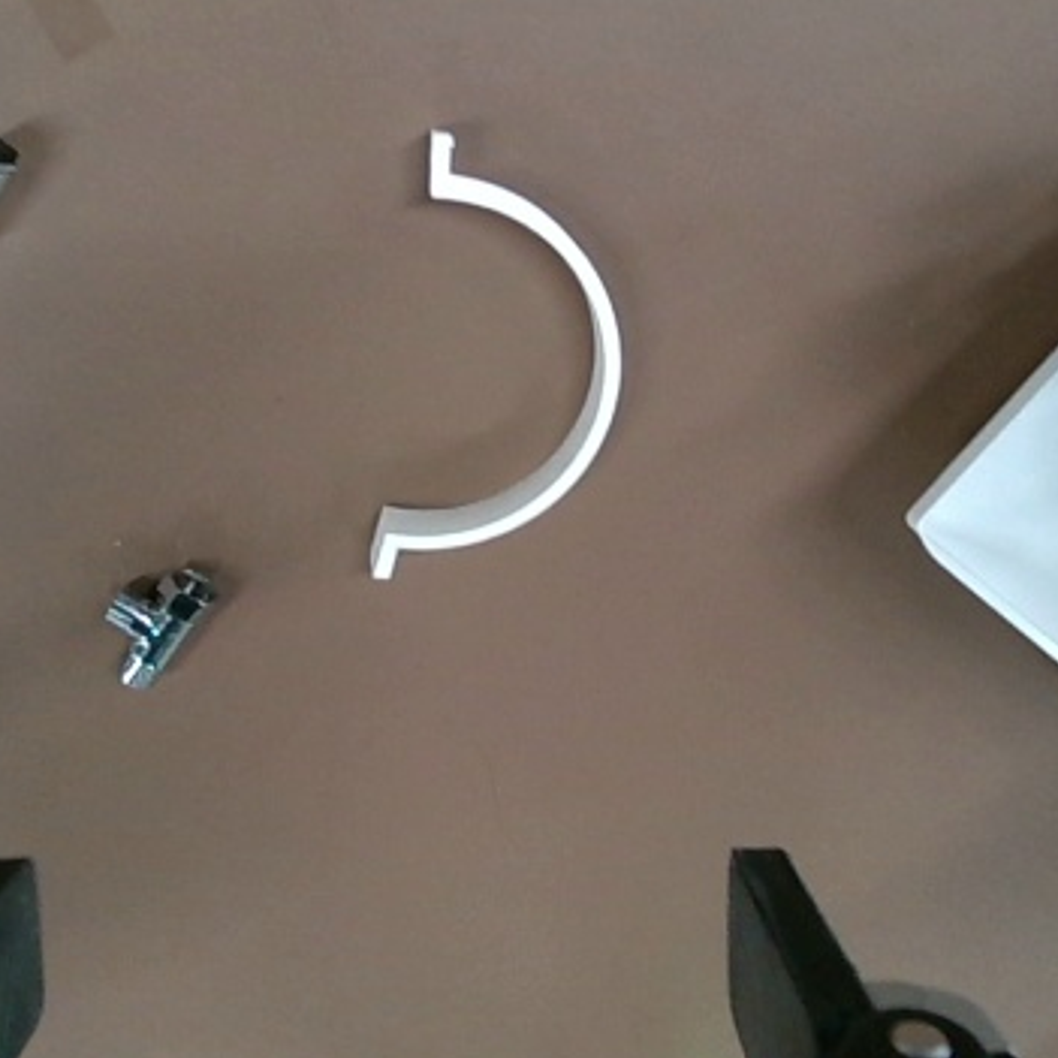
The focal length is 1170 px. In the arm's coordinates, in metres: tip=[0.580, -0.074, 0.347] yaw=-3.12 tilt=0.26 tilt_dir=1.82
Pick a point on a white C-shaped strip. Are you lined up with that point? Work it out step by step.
White C-shaped strip: at (405, 529)
Spot straight below the gripper: (387, 304)
Offset right in the image ≈ 0.004 m
Offset up in the image ≈ -0.098 m
Image right, in the arm's axes = (cos(yaw), sin(yaw)) = (cos(-3.12), sin(-3.12)) = (-1.000, -0.022)
Image up, in the arm's axes = (-sin(yaw), cos(yaw)) = (0.022, -1.000)
Move = offset right × image right + offset up × image up = 0.004 × (-1.000, -0.022) + (-0.098) × (0.022, -1.000) = (-0.006, 0.098) m
Target = tip + move = (0.580, -0.074) + (-0.006, 0.098) = (0.574, 0.024) m
Length of the move = √((-0.006)² + 0.098²) = 0.098 m
Lined up (within 0.02 m)? 0.098 ≥ 0.02, so no
